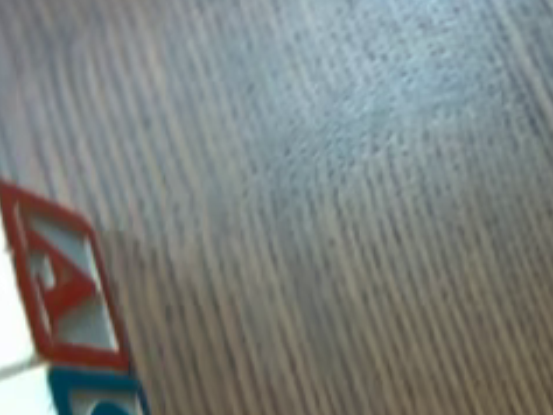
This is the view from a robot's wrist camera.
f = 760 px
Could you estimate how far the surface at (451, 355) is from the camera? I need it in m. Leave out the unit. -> 0.126
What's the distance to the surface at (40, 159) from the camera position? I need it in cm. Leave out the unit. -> 15.5
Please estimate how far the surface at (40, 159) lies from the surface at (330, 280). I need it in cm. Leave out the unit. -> 6.0
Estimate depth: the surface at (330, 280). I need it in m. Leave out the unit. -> 0.135
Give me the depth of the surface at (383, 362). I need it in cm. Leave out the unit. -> 12.8
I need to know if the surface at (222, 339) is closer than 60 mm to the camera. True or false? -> false
